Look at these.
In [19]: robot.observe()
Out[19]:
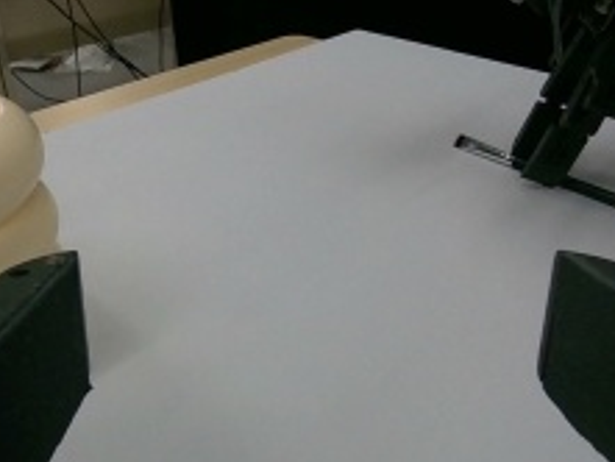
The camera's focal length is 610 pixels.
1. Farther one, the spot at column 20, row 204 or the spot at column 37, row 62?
the spot at column 37, row 62
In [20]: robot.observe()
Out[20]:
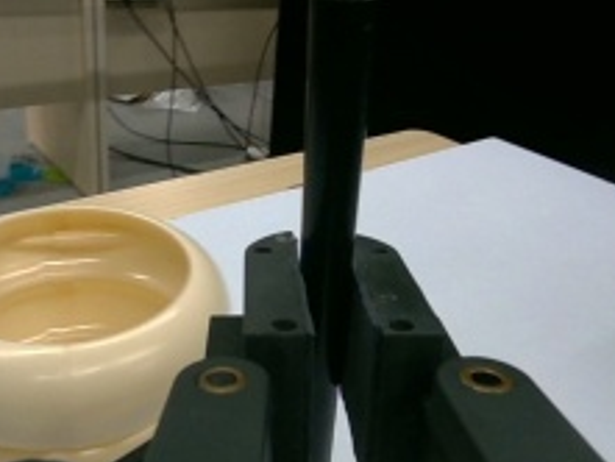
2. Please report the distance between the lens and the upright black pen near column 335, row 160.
0.087 meters
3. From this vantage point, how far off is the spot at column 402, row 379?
0.080 meters
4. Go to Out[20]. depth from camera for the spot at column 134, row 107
2.053 meters
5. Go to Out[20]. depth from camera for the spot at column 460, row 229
0.461 meters
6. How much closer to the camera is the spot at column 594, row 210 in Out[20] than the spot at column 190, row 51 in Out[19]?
0.924 meters
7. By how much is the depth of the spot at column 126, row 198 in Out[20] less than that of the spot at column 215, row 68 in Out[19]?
0.148 meters
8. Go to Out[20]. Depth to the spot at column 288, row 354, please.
0.079 meters
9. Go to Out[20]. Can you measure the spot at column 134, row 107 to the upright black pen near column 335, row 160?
2.096 meters
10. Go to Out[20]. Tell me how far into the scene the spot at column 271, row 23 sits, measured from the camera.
1.723 meters
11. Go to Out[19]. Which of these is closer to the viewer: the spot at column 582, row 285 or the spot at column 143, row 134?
the spot at column 582, row 285
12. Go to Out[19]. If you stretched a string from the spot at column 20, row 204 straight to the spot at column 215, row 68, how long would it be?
0.438 meters
